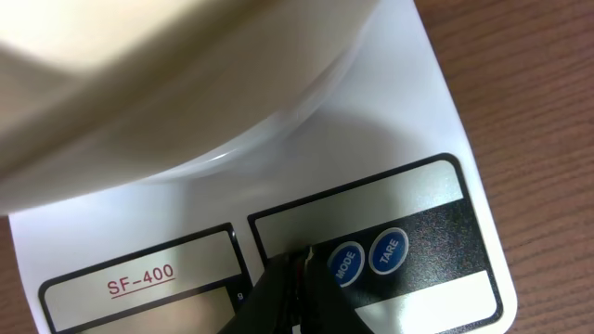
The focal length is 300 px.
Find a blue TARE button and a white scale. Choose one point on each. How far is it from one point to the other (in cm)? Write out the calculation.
Blue TARE button: at (388, 251), depth ≈ 9.3 cm
White scale: at (368, 175), depth ≈ 9.3 cm
Offset across the image ≈ 2.4 cm
Depth offset = 9.3 − 9.3 = 0.0 cm
Straight-line distance = √(offset across the image² + depth offset²) = √(2.4² + 0.0²) = 2.4 cm
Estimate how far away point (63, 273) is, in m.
0.097
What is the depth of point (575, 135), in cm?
11.0
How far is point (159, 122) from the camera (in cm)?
10.4
